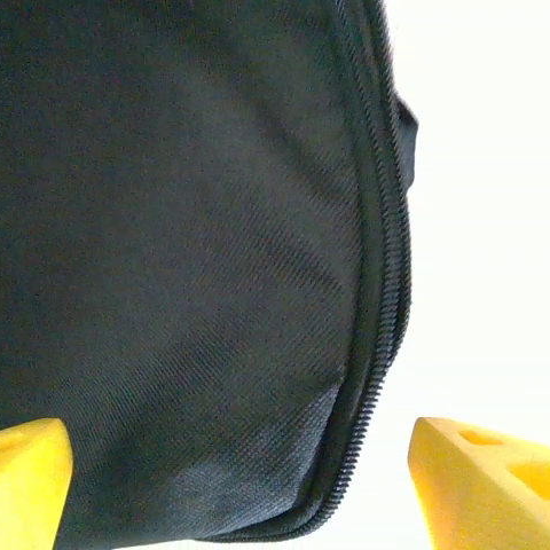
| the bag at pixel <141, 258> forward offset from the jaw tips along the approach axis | 1.8 in |
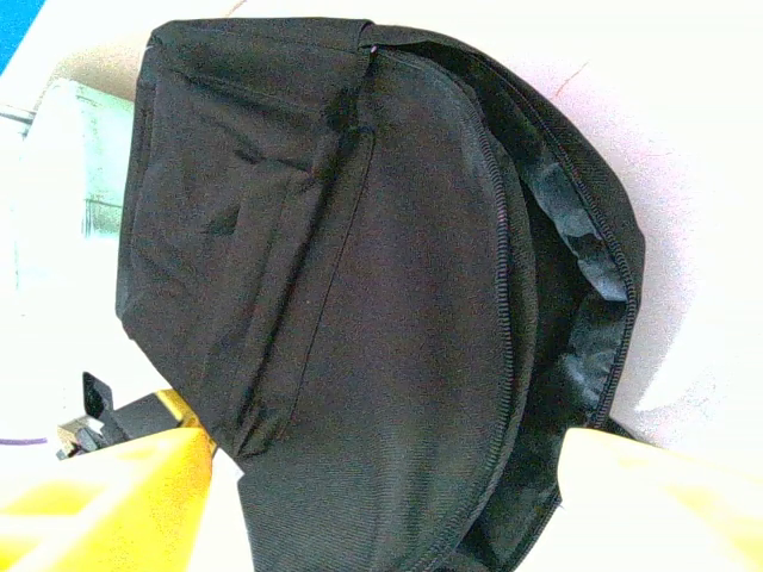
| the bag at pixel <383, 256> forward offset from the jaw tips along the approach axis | 6.6 in |
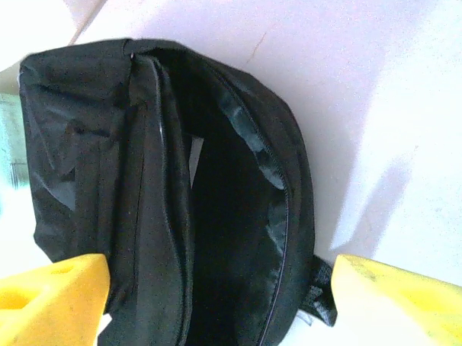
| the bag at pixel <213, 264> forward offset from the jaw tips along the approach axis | 5.5 in |
